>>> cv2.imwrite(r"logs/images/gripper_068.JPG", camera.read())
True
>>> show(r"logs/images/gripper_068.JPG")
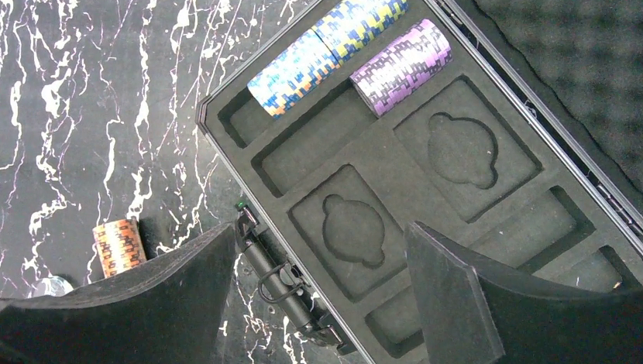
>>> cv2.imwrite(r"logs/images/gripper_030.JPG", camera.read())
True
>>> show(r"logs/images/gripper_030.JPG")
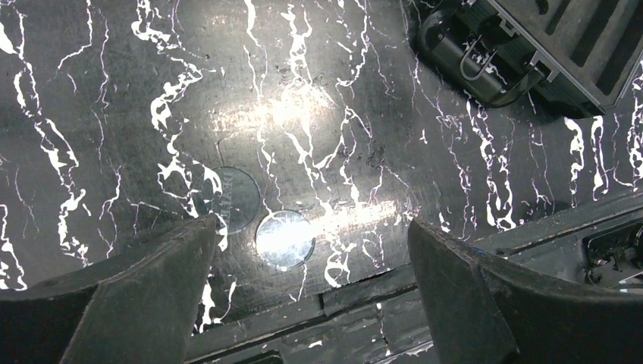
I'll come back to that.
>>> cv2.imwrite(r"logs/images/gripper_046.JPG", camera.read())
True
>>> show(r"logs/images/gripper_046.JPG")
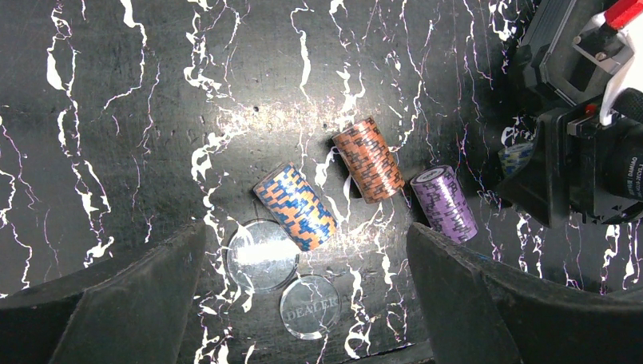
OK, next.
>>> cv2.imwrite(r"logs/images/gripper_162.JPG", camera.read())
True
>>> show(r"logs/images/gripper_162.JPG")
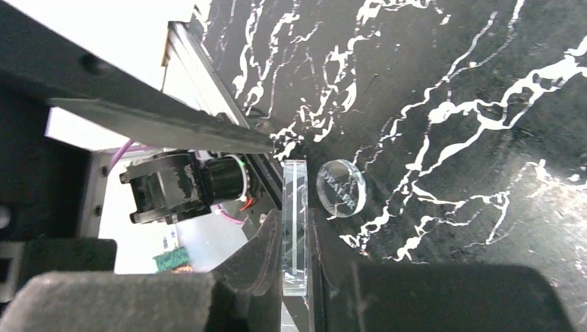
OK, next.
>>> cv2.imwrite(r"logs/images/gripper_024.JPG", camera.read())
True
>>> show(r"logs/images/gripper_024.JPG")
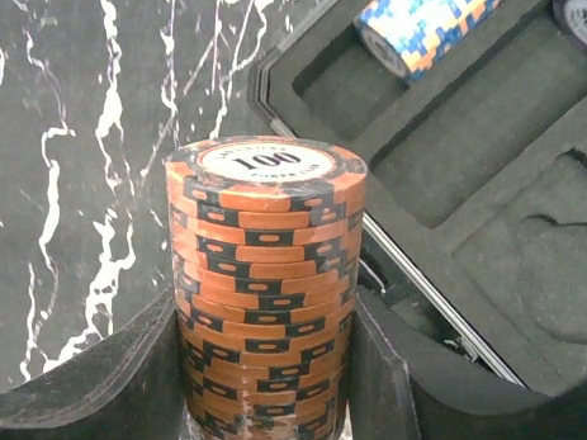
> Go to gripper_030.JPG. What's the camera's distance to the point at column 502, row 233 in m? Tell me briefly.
Approximately 0.393 meters.
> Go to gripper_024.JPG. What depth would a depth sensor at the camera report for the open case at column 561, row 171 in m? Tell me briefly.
I'd say 0.235 meters.
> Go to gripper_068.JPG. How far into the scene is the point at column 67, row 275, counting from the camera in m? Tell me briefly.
I'd say 0.389 meters.
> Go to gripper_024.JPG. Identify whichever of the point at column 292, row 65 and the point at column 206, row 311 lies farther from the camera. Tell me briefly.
The point at column 292, row 65 is deeper.
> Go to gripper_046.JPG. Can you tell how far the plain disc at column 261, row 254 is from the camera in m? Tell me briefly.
The depth is 0.304 meters.
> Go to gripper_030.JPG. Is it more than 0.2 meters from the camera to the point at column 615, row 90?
yes
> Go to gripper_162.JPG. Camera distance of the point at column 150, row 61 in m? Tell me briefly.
It's roughly 0.609 meters from the lens.
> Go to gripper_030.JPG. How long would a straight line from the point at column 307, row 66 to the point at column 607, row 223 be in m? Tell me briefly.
About 0.451 meters.
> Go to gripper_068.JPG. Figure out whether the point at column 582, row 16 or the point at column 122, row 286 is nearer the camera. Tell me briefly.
The point at column 122, row 286 is the nearer one.
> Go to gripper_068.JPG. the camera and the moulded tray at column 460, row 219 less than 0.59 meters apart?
yes
